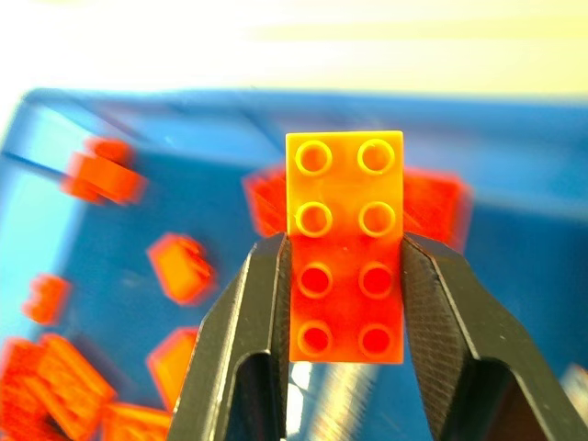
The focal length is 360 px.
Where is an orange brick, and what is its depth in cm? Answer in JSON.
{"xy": [344, 176], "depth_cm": 9.3}
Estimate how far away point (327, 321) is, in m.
0.093
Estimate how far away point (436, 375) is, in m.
0.066
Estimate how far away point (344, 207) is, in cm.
9.3
